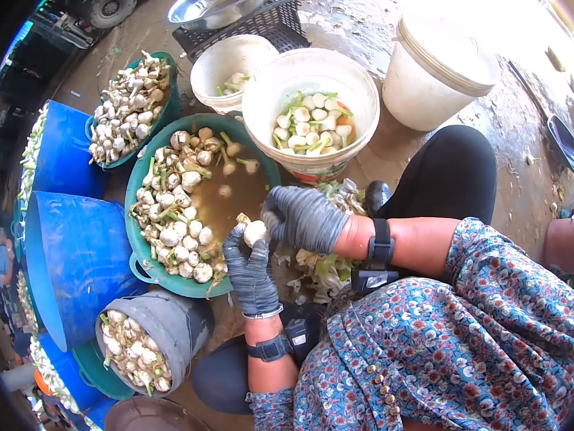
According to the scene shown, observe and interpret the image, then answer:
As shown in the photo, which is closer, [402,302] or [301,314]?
[402,302]

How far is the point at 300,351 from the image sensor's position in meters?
0.311

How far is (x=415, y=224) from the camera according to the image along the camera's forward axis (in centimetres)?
27.2

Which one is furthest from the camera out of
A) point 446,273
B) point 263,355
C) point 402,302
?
point 263,355

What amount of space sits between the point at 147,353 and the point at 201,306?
284mm

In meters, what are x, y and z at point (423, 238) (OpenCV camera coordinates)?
(0.187, 0.031, 0.260)

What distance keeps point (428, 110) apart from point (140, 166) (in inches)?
36.82

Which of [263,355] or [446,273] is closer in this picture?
[446,273]

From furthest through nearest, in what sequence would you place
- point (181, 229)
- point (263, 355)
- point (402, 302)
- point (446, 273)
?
point (181, 229)
point (263, 355)
point (446, 273)
point (402, 302)

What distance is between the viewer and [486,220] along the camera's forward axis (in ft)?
0.865

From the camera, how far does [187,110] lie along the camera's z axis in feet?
2.603

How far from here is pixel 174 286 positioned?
1.903ft

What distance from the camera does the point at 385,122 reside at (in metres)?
0.710

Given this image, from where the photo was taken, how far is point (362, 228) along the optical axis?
0.931 feet

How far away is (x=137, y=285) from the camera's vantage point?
28.20 inches

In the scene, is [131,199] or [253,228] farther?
[131,199]

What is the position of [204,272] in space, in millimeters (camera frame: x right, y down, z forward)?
(-244, 164, 599)

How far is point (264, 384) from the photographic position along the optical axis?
0.923 ft

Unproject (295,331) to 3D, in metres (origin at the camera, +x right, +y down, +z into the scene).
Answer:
(0.012, 0.180, 0.309)

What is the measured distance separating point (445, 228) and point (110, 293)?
934mm

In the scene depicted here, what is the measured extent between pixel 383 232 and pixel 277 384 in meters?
0.289

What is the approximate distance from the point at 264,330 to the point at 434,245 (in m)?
0.279

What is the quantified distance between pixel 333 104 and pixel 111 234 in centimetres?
86.4
